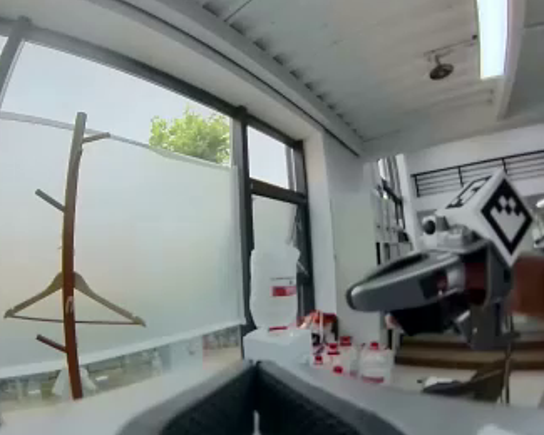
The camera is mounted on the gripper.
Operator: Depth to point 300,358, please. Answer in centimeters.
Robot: Roughly 126 cm
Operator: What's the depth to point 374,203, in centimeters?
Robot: Roughly 232 cm
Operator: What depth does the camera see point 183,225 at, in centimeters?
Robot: Roughly 159 cm
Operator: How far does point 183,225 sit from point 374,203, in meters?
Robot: Roughly 1.72 m
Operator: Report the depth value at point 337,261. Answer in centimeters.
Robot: Roughly 243 cm
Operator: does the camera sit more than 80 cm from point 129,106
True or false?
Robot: True
